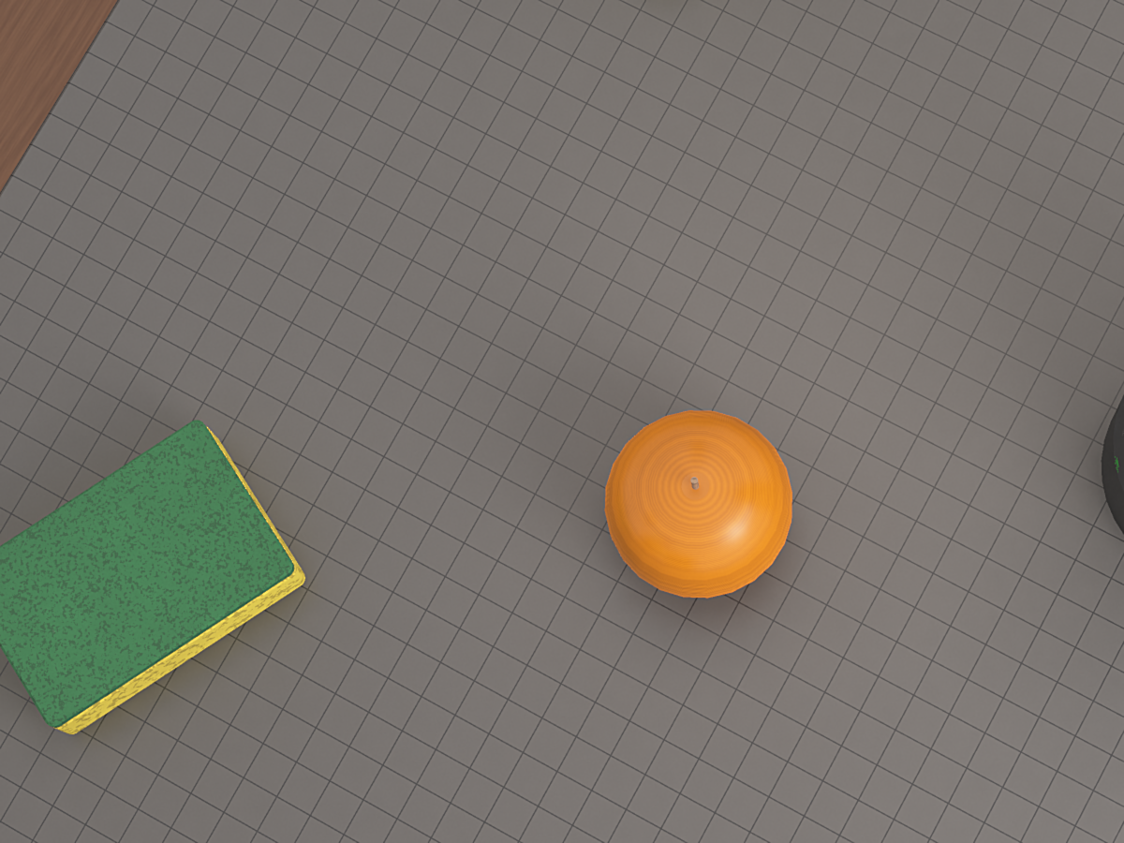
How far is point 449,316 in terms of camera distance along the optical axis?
1.030 m

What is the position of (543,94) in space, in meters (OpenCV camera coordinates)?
(-0.007, -0.128, 1.048)

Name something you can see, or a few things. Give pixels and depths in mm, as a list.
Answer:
- sponge [137, 578]: 988 mm

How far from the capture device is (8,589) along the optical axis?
3.252 ft

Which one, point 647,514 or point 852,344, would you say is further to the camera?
point 852,344

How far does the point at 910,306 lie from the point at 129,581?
1.016ft

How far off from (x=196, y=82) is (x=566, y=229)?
16.0cm

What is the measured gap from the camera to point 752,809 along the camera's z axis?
38.50 inches

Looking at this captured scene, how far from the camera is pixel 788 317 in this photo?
3.343 feet

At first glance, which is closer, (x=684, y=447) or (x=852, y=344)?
(x=684, y=447)

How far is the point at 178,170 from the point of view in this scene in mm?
1054

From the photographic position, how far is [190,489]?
994 millimetres

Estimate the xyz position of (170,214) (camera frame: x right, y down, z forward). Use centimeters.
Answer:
(-15.3, -8.1, 105.0)

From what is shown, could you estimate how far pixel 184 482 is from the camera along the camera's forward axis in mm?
995

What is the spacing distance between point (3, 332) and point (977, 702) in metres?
0.399

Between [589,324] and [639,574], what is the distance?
11.0 centimetres

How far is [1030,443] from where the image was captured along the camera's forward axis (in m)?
1.000
